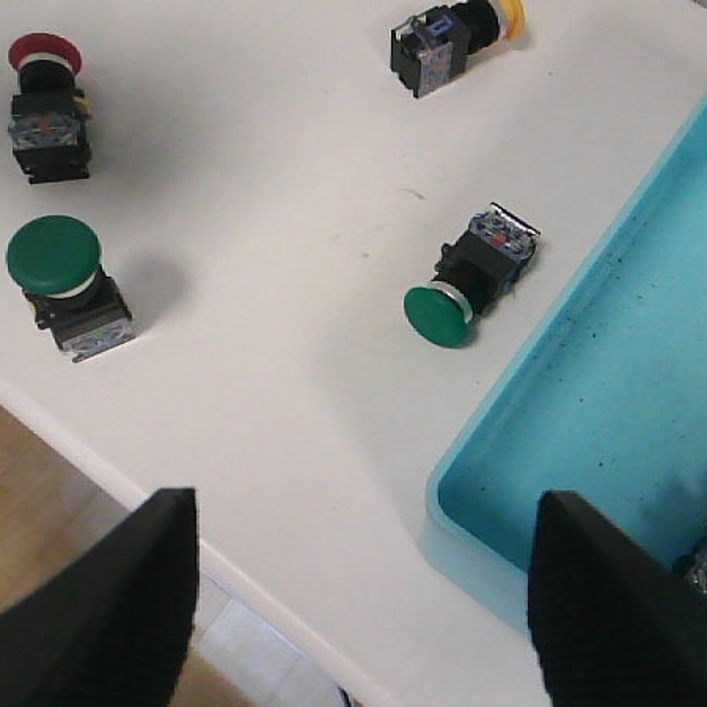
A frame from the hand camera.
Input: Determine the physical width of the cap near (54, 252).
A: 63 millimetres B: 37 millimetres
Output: B
